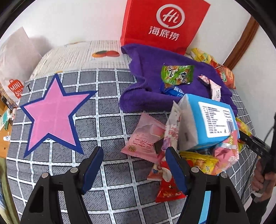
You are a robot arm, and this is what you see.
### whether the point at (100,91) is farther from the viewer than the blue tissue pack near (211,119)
yes

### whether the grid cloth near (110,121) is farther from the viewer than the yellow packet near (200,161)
yes

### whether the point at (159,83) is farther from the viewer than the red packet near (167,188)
yes

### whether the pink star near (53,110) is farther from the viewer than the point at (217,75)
no

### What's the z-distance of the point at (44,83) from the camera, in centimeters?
around 17.9 centimeters

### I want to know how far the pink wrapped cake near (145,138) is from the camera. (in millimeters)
around 153 millimeters

